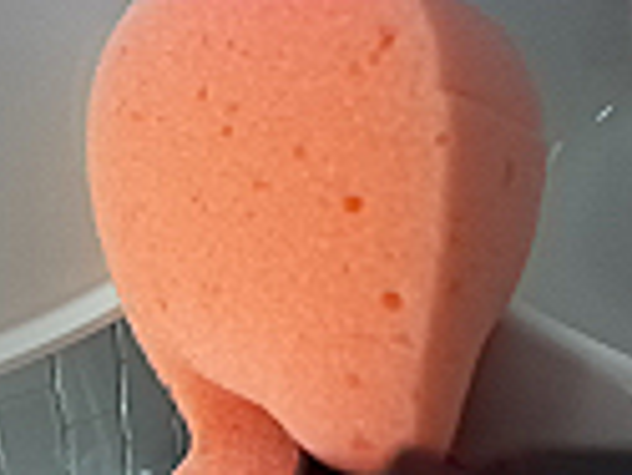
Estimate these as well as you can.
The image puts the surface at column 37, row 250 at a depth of 19.0 centimeters.
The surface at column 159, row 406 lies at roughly 63.3 centimeters from the camera.
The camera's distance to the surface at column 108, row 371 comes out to 55.6 centimeters.
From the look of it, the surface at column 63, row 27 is 17.4 centimeters from the camera.
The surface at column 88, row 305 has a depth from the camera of 19.8 centimeters.
